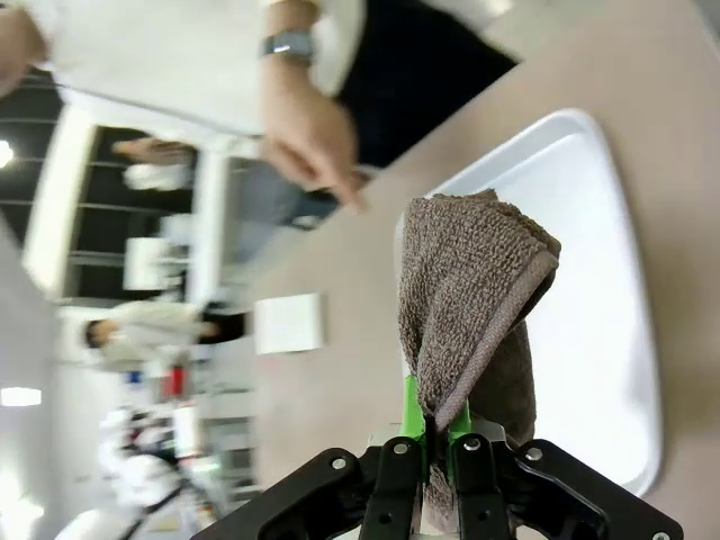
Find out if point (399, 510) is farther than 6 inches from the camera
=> No
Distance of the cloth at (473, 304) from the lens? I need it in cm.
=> 11.1 centimeters
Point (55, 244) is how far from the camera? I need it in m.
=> 4.516 meters
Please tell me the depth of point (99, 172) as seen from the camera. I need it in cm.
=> 500.9 centimeters
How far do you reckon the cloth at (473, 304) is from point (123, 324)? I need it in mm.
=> 2403 millimeters
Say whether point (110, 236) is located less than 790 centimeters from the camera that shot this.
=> Yes
